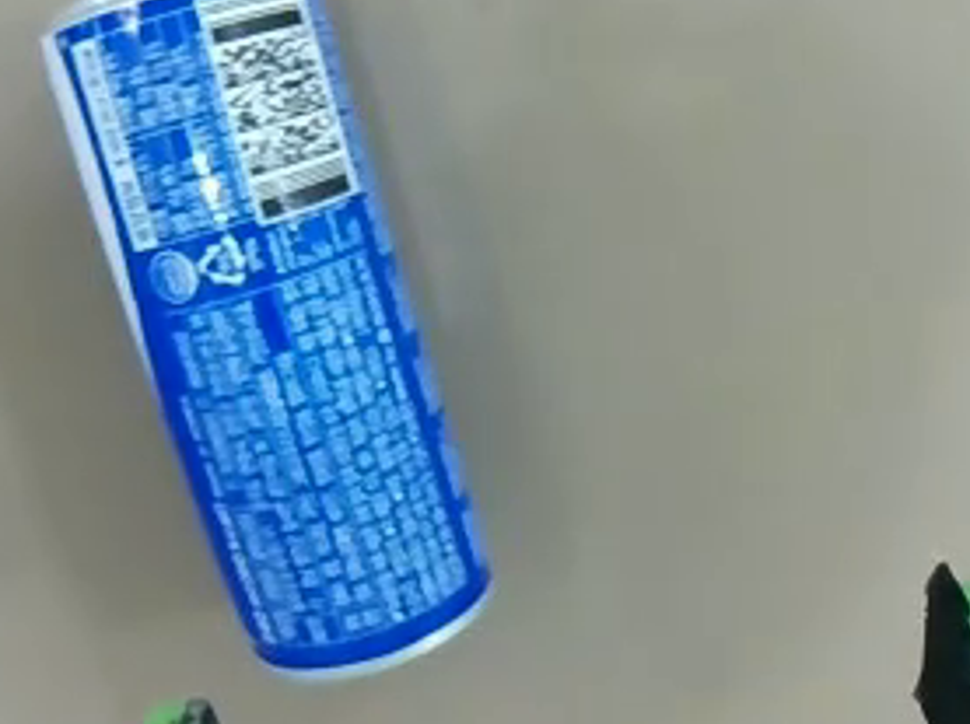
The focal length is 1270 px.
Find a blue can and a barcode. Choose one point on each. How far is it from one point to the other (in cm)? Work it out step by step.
Blue can: at (201, 71), depth ≈ 20.6 cm
Barcode: at (271, 71), depth ≈ 21.3 cm
Gap across the image ≈ 1.1 cm
Depth gap = 21.3 − 20.6 = 0.7 cm
Total distance = √(gap across the image² + depth gap²) = √(1.1² + 0.7²) = 1.3 cm
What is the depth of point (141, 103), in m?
0.21
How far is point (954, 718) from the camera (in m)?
0.13
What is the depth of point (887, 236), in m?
0.28
